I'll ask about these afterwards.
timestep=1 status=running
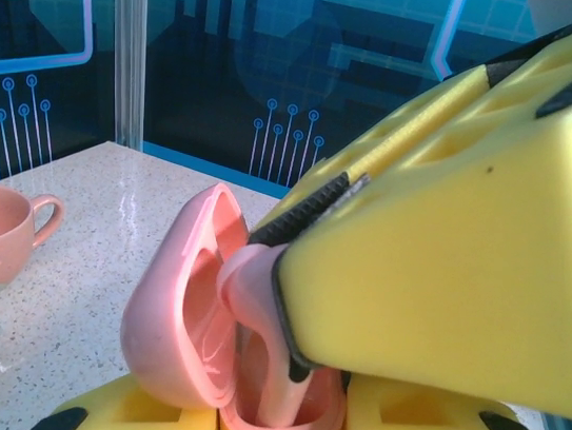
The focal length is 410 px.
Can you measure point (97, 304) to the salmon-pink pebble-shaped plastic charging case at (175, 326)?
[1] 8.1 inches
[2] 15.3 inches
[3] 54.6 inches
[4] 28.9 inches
[2]
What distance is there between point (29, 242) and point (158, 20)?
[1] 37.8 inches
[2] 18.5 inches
[2]
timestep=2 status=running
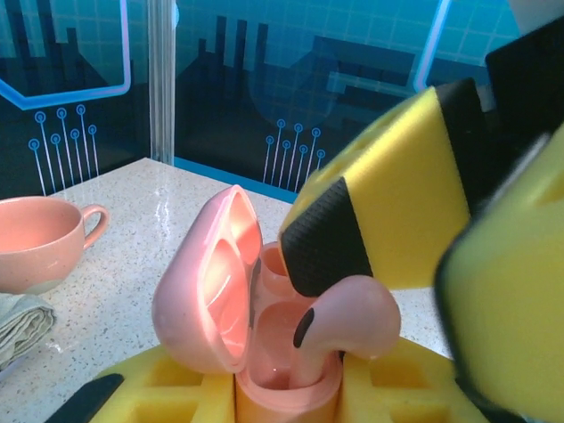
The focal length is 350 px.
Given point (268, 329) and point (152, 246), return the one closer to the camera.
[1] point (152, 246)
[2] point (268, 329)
[2]
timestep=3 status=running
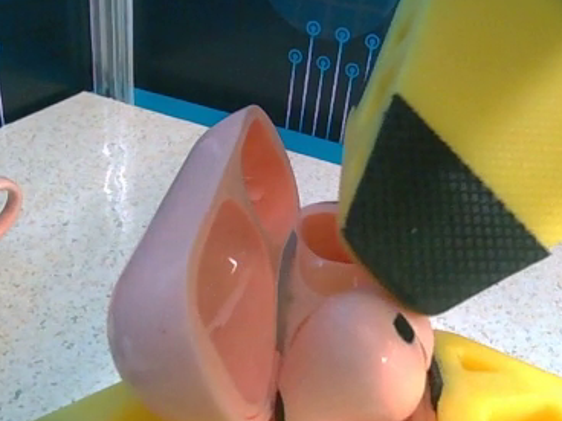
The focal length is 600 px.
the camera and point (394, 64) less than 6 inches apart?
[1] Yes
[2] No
[1]
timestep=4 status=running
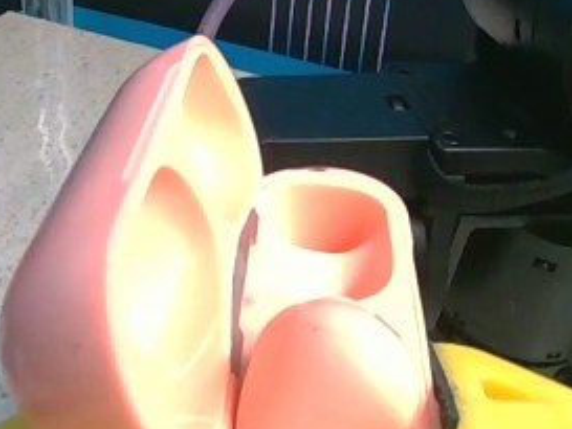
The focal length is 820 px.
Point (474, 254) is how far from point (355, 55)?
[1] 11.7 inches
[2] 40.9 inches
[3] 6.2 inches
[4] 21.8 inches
[4]
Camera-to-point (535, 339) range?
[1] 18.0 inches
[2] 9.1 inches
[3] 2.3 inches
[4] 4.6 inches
[2]
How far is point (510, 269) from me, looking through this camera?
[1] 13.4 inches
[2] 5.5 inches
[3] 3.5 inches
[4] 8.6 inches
[4]
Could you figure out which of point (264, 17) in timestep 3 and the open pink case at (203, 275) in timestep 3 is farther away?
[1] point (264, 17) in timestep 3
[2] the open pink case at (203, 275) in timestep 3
[1]
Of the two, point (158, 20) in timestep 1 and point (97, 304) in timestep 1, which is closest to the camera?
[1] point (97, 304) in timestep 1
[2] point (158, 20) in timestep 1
[1]
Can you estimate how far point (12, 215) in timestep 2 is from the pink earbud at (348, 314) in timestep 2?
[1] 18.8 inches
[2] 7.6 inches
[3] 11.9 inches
[1]
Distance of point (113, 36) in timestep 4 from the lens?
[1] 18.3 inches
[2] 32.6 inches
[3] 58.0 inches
[2]
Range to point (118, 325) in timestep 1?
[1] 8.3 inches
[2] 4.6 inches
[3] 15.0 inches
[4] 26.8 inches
[3]
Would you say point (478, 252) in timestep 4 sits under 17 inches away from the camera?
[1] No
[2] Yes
[2]
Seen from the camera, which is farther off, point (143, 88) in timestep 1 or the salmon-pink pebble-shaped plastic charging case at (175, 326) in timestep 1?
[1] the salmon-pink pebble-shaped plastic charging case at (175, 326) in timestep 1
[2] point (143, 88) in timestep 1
[2]
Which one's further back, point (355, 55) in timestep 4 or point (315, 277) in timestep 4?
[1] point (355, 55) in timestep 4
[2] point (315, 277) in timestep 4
[1]
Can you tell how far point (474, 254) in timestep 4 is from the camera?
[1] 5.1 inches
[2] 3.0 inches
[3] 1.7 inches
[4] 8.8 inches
[4]
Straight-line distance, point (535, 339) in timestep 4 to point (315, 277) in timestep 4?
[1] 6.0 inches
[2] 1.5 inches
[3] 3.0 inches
[1]
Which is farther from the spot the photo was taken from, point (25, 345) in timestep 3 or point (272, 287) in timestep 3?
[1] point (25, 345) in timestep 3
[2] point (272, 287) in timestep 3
[1]
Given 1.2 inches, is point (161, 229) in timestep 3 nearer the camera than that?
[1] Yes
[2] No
[2]
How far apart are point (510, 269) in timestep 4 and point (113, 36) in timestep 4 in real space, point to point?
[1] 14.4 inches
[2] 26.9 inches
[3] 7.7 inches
[2]
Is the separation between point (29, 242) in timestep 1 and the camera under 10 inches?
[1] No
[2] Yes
[1]
